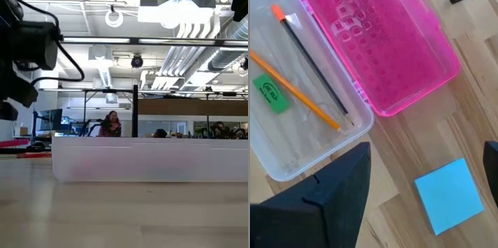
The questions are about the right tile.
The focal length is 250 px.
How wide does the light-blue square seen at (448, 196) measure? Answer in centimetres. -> around 8.1 centimetres
